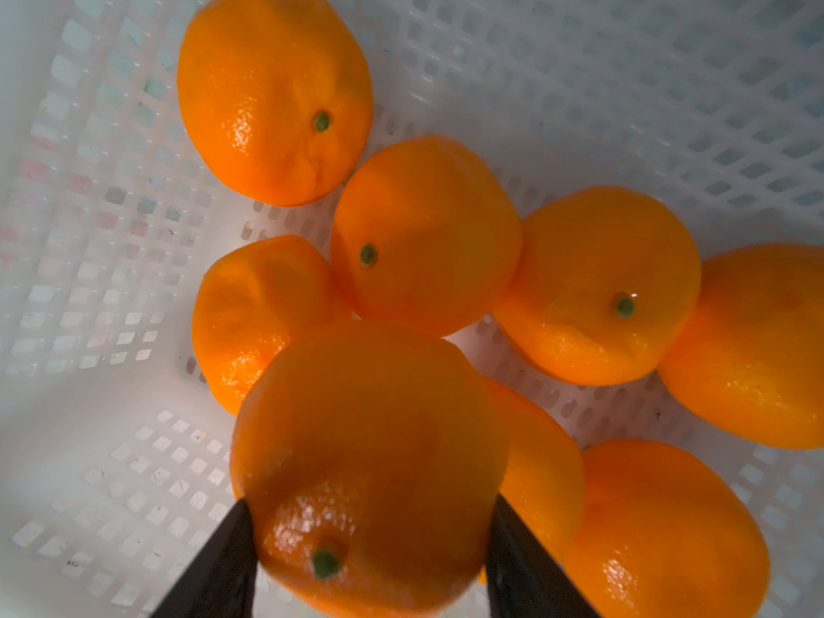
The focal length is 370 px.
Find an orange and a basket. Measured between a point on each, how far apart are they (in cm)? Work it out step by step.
Orange: at (272, 81), depth ≈ 12.2 cm
Basket: at (679, 78), depth ≈ 13.0 cm
Difference across the image ≈ 14.1 cm
Depth difference = 13.0 - 12.2 = 0.8 cm
Distance = sqrt(difference across the image^2 + depth difference^2) = sqrt(14.1^2 + 0.8^2) = 14.1 cm
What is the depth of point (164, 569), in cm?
14.2
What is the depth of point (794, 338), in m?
0.126
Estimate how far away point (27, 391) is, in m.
0.143
